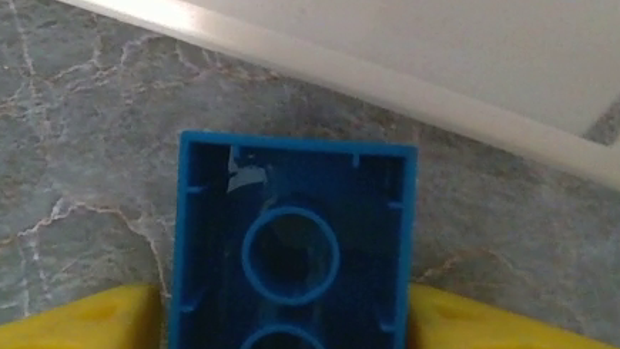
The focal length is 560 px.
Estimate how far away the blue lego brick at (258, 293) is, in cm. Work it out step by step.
Physical span ≈ 3.1 cm
Endpoints: (173, 288), (405, 303)
Apparent span = sqrt((405 - 173)^2 + (303 - 288)^2) = 232 px
Distance = focal length * physical span / apparent span = 560 * 3.1 / 232 = 7.5 cm
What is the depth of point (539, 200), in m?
0.093
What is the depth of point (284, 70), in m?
0.068
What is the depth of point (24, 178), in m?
0.101
